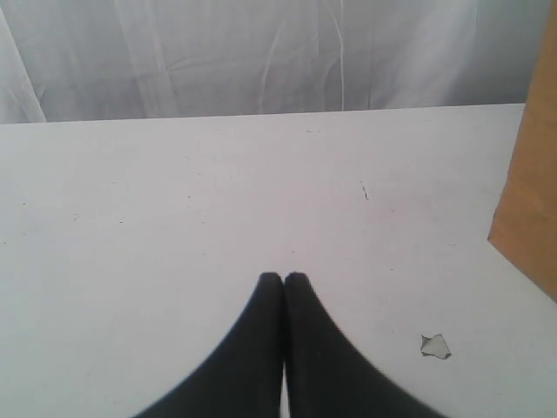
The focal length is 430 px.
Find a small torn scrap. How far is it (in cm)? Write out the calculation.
Location: (433, 346)
Opposite edges: (421, 347), (447, 347)
Apparent size = 447 - 421 = 26 px
Physical size ≈ 1.9 cm
Depth = focal length × physical size / apparent size = 430 × 1.9 / 26 = 31.4 cm
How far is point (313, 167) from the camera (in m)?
0.57
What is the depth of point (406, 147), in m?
0.61
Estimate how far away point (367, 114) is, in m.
0.73
